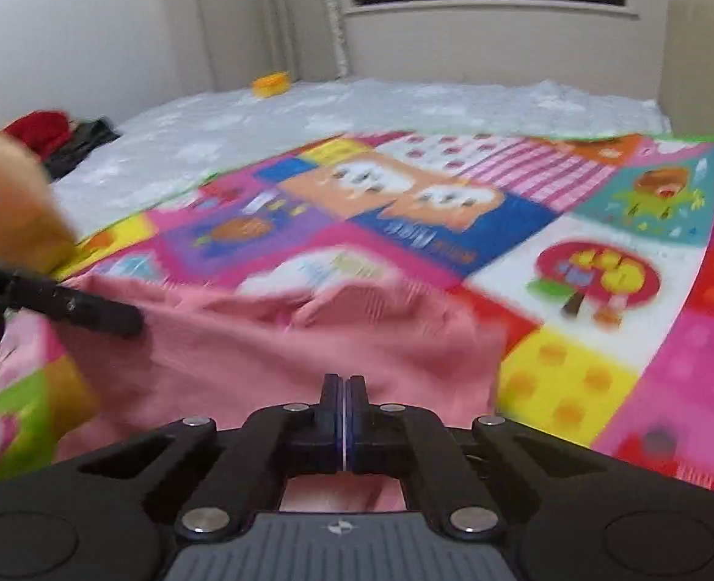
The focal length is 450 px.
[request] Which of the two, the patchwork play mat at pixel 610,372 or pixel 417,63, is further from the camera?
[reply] pixel 417,63
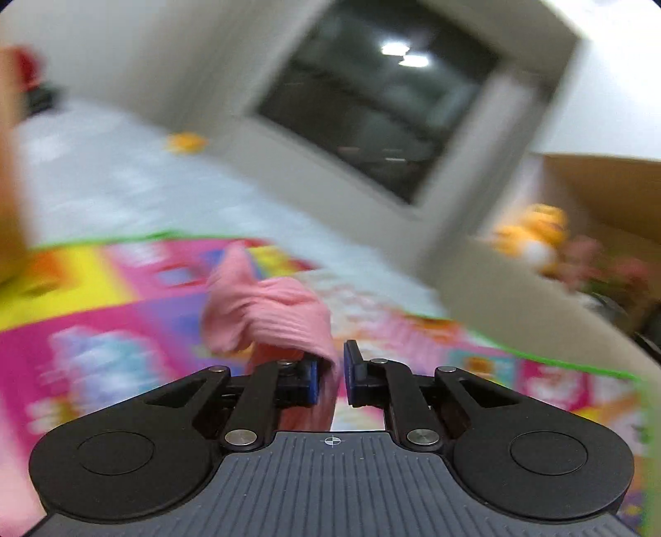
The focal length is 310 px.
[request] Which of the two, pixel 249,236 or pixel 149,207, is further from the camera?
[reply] pixel 249,236
